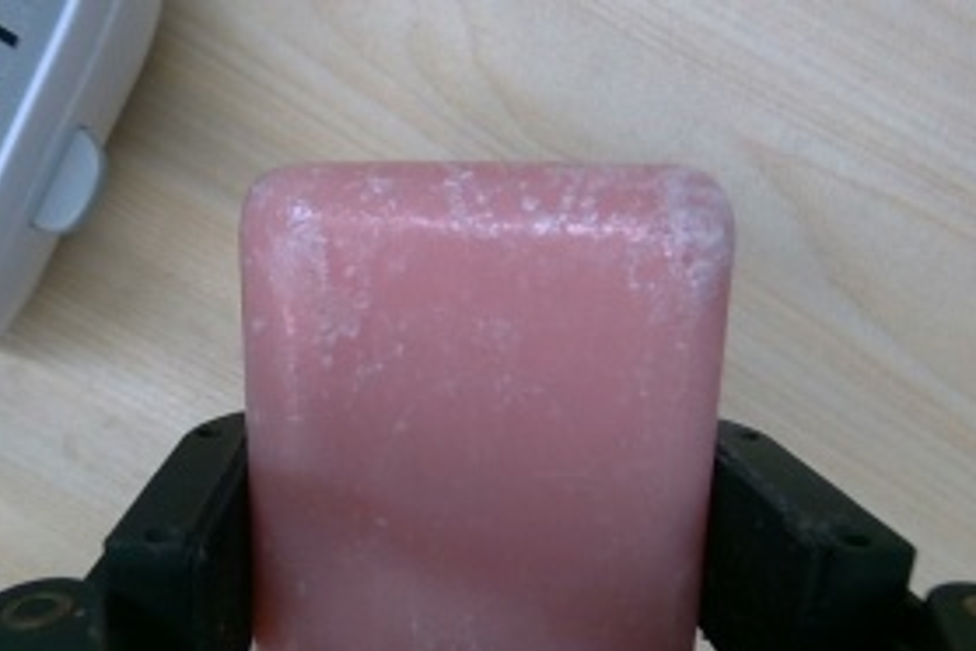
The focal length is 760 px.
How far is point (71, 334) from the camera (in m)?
0.193
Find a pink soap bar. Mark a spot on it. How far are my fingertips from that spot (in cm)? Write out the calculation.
Where the fingertips would meet: at (461, 463), depth ≈ 11.2 cm
Pink soap bar: at (488, 302), depth ≈ 7.7 cm
Ahead = object depth - fingertip depth = 7.7 - 11.2 = -3.5 cm
Right of the fingertips ≈ 0.0 cm
Down from the fingertips ≈ -1.8 cm
Total distance = √(ahead² + right² + down²) = √((-3.5)² + 0.0² + (-1.8)²) = 3.9 cm
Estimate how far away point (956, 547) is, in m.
0.182
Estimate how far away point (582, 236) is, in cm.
7.6
